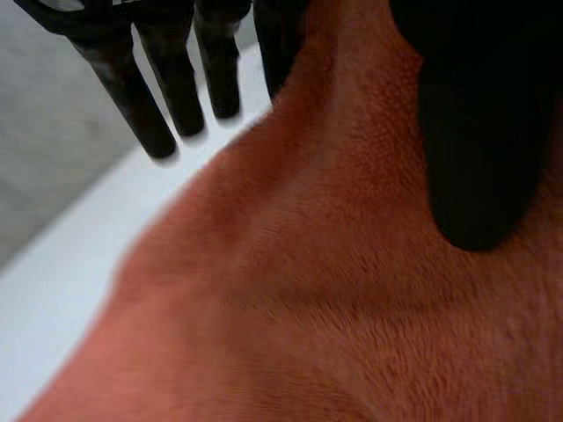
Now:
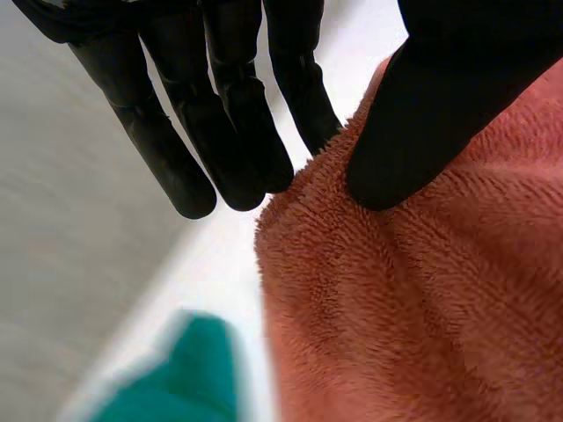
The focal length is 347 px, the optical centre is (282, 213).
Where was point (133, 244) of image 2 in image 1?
out of view
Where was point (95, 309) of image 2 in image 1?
out of view
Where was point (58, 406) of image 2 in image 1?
out of view
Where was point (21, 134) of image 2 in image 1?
out of view
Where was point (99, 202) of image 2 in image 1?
out of view
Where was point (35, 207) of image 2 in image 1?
out of view
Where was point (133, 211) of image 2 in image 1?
out of view
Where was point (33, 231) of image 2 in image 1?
out of view
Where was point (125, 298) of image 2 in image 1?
out of view
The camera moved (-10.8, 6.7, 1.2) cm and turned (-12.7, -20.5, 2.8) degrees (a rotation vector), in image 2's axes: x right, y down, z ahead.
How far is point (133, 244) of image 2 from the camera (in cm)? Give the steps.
In image 1: out of view, so can't triangulate
Estimated depth ≈ 52.9 cm
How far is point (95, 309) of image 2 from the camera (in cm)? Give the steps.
In image 1: out of view, so can't triangulate
Estimated depth ≈ 51.5 cm
